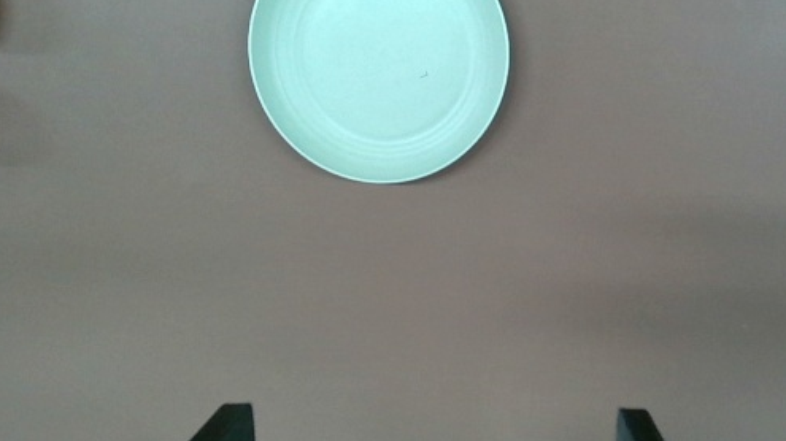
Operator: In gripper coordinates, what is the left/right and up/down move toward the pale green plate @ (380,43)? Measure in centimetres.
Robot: 7.6 cm left / 15.0 cm up.
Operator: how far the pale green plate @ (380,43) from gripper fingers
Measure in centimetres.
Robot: 43.9 cm.
